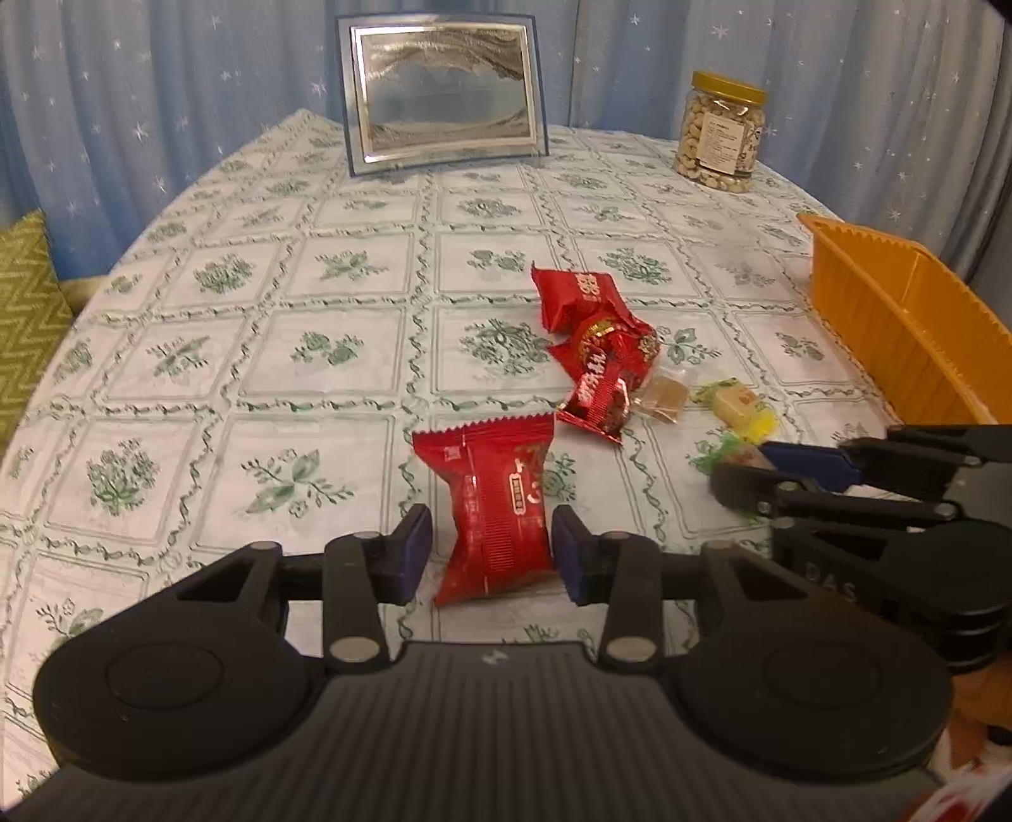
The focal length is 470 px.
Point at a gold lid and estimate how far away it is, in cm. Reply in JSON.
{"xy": [715, 84], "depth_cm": 40.7}
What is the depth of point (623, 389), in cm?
21.4
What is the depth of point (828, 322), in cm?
29.9
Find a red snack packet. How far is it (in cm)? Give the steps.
Pixel: (490, 463)
Opposite edges: (481, 422), (504, 590)
Span in the image = √((504 - 481)² + (590 - 422)²) = 170 px
Real span ≈ 5.6 cm
Distance from the camera = focal length × real span / span in the image = 470 × 5.6 / 170 = 15.5 cm
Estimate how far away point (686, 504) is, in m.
0.189
